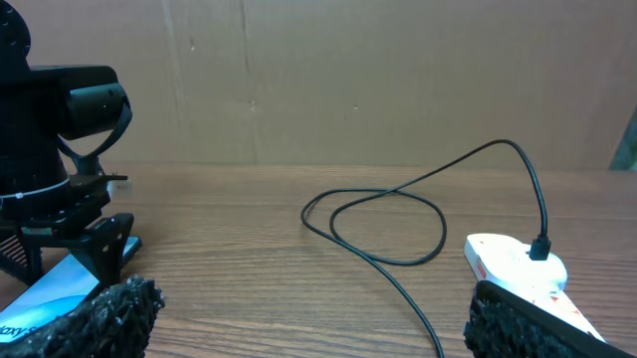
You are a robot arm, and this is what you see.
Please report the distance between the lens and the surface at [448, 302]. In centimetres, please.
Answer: Close to 31.9 centimetres.
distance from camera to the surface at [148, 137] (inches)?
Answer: Its depth is about 25.1 inches.
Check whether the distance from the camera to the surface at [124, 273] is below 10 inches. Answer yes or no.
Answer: no
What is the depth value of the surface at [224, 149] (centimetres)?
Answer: It's roughly 63.5 centimetres from the lens.
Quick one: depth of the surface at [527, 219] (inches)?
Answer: Its depth is about 17.6 inches.
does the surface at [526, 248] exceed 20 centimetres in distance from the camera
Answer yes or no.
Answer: yes
